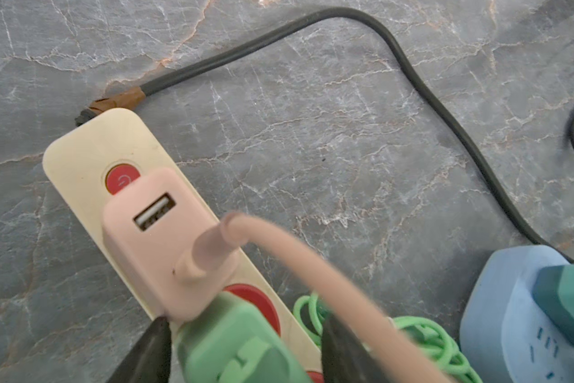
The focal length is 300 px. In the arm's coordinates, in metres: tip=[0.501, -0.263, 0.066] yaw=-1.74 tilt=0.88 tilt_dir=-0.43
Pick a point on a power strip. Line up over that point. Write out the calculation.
Power strip: pixel (93, 151)
Spot straight below the gripper: (247, 326)
Offset right in the image ~ -0.061 m
Offset up in the image ~ 0.064 m
Image right, in the arm's axes = (cos(yaw), sin(yaw)) = (cos(-1.74), sin(-1.74)) = (-0.168, -0.986)
Image up, in the arm's axes = (-sin(yaw), cos(yaw)) = (0.986, -0.168)
Move = offset right * image right + offset up * image up = -0.061 * (-0.168, -0.986) + 0.064 * (0.986, -0.168) = (0.073, 0.049) m
New position = tip + move = (0.501, -0.263) + (0.073, 0.049) = (0.574, -0.214) m
Length of the move = sqrt(0.073**2 + 0.049**2) = 0.088 m
Already lined up (within 0.02 m)? 0.088 >= 0.02, so no
